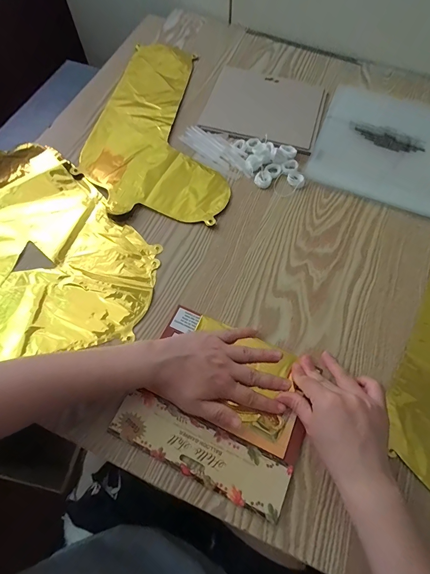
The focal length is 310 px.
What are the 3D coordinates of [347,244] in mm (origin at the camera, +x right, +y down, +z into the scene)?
(190, -62, 452)

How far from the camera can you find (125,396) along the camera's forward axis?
35.4 centimetres

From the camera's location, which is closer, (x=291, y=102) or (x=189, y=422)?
(x=189, y=422)

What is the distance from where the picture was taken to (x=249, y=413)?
0.348 metres

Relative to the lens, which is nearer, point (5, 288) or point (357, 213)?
point (5, 288)

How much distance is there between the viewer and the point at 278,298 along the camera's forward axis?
415mm

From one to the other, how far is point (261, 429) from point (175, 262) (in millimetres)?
234

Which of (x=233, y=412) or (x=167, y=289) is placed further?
(x=167, y=289)

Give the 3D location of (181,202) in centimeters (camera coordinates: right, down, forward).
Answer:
(-5.0, -12.7, 47.5)

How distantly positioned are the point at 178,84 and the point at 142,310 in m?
0.465

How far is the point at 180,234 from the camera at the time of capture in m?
0.456

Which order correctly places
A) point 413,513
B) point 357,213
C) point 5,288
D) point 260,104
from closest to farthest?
point 413,513, point 5,288, point 357,213, point 260,104

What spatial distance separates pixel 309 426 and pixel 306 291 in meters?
0.168

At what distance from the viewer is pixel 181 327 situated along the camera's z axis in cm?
39.6

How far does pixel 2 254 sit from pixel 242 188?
35.7cm

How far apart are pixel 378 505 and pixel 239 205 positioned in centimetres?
38.6

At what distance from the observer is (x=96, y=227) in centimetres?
45.3

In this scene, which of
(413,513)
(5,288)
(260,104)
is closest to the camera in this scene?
(413,513)

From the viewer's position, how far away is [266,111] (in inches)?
23.86

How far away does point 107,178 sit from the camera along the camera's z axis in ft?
1.614

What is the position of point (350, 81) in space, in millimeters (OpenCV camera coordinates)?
(266, -402, 616)

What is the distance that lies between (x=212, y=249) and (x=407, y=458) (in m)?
0.332

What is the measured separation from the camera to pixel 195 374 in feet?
1.094
